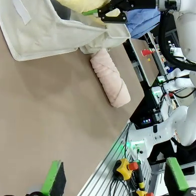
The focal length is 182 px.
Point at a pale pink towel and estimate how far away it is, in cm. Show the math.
Location: (110, 78)
Endpoints: (97, 52), (123, 105)
Apparent size = √((123 − 97)² + (105 − 52)²) = 59 px
Actual size ≈ 20.9 cm
Depth = focal length × actual size ÷ apparent size = 182 × 20.9 ÷ 59 = 64.5 cm
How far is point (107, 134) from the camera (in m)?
0.584
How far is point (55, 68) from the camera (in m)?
0.452
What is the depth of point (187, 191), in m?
0.095
